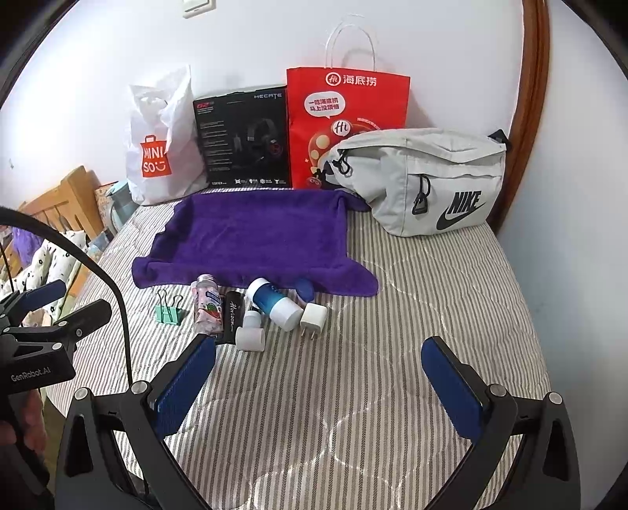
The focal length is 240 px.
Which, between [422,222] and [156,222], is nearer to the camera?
[422,222]

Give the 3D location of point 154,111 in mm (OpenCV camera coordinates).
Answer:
(-370, -349, 362)

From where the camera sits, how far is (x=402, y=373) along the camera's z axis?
0.26 metres

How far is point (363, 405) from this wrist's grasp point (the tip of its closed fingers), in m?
0.17

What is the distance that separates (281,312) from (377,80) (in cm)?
42.3

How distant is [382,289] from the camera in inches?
13.55

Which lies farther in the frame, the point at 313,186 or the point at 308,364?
the point at 313,186

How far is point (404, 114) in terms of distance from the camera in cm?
37.6

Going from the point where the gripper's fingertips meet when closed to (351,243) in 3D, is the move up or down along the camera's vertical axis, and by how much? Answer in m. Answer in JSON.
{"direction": "up", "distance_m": 0.077}

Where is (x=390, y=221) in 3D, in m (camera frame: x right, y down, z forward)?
(0.123, -0.080, 0.401)

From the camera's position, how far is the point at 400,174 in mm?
336

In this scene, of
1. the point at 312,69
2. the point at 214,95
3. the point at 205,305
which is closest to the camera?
the point at 205,305

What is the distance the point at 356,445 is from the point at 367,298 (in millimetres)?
196

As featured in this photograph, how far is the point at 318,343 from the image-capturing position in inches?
11.43

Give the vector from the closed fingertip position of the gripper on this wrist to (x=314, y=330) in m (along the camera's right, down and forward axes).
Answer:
(-0.007, 0.044, 0.172)

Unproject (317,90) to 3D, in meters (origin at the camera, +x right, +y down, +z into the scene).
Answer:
(-0.003, -0.315, 0.348)

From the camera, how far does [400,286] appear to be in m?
0.35

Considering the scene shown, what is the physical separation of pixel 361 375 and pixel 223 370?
16.7cm

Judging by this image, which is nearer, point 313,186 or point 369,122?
point 369,122

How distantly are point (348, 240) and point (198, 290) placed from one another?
0.26m

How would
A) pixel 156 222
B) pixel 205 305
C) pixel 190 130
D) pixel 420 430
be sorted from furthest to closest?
pixel 156 222
pixel 190 130
pixel 205 305
pixel 420 430

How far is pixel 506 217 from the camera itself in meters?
0.54

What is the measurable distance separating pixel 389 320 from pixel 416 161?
0.24 m

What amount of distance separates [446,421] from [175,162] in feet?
2.17

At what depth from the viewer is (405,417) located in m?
0.22

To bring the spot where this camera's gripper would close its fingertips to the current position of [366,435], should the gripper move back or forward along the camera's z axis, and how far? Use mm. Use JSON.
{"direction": "forward", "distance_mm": 82}

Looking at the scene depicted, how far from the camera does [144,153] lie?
399 millimetres
